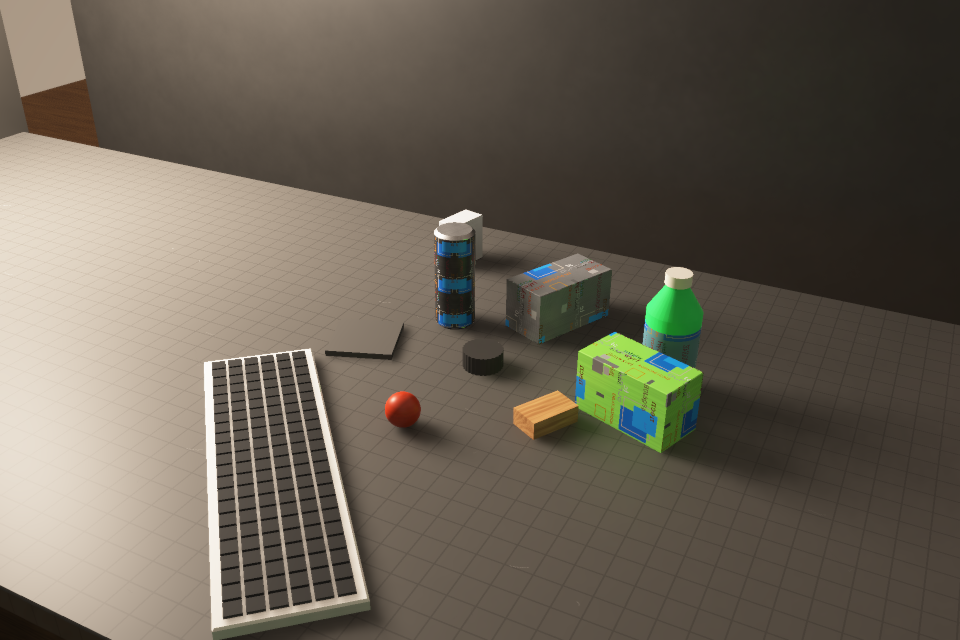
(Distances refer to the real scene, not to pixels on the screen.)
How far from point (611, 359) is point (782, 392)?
23.3cm

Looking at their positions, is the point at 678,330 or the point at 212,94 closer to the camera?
the point at 678,330

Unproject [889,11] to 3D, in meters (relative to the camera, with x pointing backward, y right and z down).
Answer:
(-1.300, 0.575, -0.433)

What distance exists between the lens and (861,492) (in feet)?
3.070

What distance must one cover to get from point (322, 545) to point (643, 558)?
0.293 meters

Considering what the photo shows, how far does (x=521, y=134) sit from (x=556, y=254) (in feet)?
1.036

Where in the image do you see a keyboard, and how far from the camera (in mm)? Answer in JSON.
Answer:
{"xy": [275, 499], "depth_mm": 893}

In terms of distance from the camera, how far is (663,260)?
1.625 meters

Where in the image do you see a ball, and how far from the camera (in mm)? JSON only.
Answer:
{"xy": [402, 409], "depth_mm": 1003}

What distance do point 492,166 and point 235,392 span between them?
798 mm

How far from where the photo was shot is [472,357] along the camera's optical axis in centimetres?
111.5

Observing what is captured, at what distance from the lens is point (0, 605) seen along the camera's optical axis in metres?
0.828

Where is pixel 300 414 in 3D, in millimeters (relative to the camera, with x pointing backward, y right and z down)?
(-1018, -197, 104)

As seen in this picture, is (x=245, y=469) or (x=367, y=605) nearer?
(x=367, y=605)

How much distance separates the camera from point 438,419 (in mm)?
1042

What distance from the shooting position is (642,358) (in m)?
1.016

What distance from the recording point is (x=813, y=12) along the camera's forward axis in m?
1.344

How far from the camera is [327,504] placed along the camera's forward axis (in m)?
0.887
